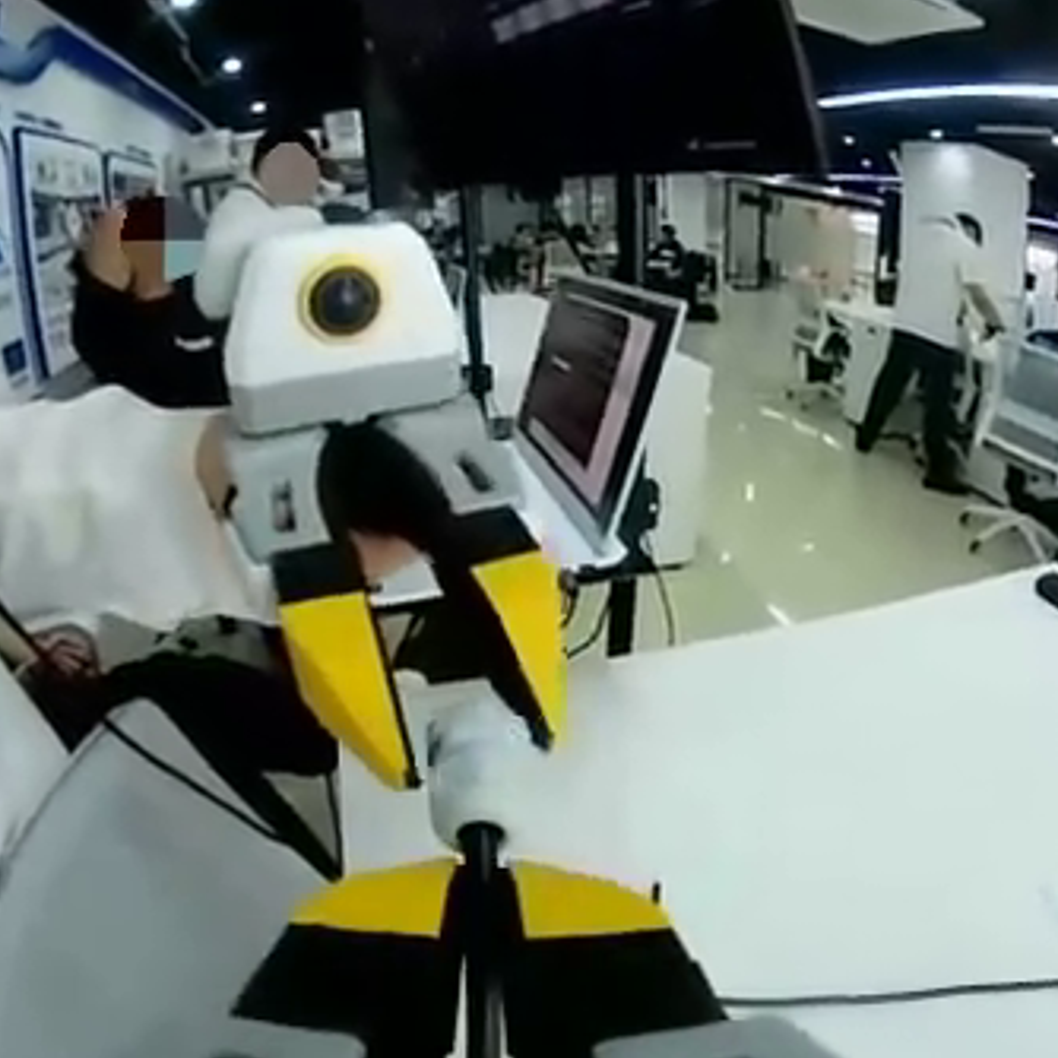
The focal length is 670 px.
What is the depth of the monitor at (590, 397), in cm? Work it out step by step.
Real size ~ 24.1 cm
Edges: (559, 503), (623, 287)
Size in pixels = sqrt((623 - 559)**2 + (503 - 287)**2) = 225 px
Distance = focal length * real size / size in pixels = 670 * 24.1 / 225 = 71.8 cm
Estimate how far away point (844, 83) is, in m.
3.514
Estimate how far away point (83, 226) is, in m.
2.245
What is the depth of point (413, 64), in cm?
63.5
